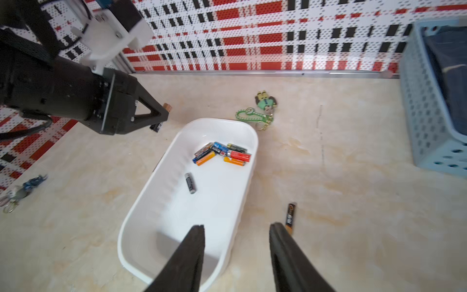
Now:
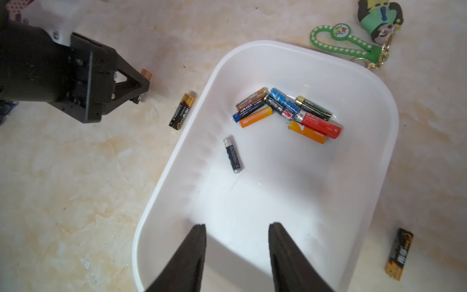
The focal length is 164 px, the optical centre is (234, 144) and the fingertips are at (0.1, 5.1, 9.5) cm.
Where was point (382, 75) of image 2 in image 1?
[272, 127]
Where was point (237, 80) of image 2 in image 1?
[194, 139]
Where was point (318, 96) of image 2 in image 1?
[238, 142]
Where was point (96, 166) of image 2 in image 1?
[97, 210]
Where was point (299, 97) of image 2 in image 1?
[229, 144]
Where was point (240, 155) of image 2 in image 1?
[195, 182]
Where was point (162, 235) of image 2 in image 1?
[140, 242]
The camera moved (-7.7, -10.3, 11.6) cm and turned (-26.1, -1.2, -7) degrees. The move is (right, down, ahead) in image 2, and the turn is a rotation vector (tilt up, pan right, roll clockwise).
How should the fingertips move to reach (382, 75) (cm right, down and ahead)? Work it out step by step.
In image 1: (272, 127)
Lens distortion: small
With the camera's turn undone = (272, 127) rotated by (26.1, 1.2, 7) degrees = (290, 48)
Parallax in x = 290 - 382 = -92 px
Pixels from centre = 290 - 234 = 56 px
Depth = (focal length × move right - pixels from centre × move ahead) / parallax = (164 × (-7.7) - 56 × 11.6) / (-92) = (-1262.8 - 649.6) / (-92) = -1912.4 / (-92) = 20.8 cm
Right of the camera ≈ 18.8 cm
Down from the camera ≈ -8.2 cm
Offset = (right, down, depth) - fingertips = (18.8, -8.2, 20.8) - (0.1, 5.1, 9.5) = (18.7, -13.3, 11.3) cm
Between the fingers? no
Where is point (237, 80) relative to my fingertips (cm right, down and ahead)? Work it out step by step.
In image 1: (194, 139)
Lens distortion: small
With the camera's turn undone = (194, 139) rotated by (26.1, 1.2, 7) degrees = (198, 52)
Parallax in x = 198 - 237 = -39 px
Pixels from centre = 198 - 234 = -36 px
Depth = (focal length × move right - pixels from centre × move ahead) / parallax = (164 × (-7.7) - (-36) × 11.6) / (-39) = (-1262.8 - (-417.6)) / (-39) = -845.2 / (-39) = 21.7 cm
Right of the camera ≈ 0.4 cm
Down from the camera ≈ -7.8 cm
Offset = (right, down, depth) - fingertips = (0.4, -7.8, 21.7) - (0.1, 5.1, 9.5) = (0.3, -12.9, 12.2) cm
Between the fingers? no
